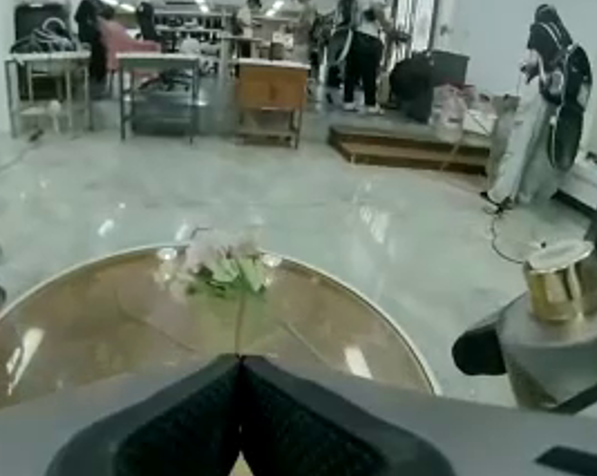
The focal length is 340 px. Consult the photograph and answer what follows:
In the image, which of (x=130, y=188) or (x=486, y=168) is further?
(x=486, y=168)

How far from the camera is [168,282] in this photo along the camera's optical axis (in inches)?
17.96

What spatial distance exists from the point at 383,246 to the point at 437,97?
2.63 m

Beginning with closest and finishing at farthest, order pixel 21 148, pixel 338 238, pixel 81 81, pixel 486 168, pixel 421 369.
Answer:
pixel 421 369 < pixel 338 238 < pixel 21 148 < pixel 81 81 < pixel 486 168

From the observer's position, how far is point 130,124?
2.67m

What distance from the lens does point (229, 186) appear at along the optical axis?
198.3cm

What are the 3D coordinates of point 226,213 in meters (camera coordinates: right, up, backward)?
(-0.360, 0.122, -1.678)

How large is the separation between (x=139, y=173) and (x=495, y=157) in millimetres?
3019

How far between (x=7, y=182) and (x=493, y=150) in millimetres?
3841

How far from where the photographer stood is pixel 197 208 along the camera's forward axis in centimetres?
166.4

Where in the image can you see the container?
(562, 284)

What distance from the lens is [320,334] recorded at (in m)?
0.52

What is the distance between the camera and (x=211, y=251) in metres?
0.47

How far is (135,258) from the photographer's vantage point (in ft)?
1.80

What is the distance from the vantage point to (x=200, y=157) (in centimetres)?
238.5

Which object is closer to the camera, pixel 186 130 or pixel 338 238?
pixel 338 238

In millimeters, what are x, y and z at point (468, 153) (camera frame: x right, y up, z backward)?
(1690, 789, -3164)

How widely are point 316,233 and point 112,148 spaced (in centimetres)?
176.2
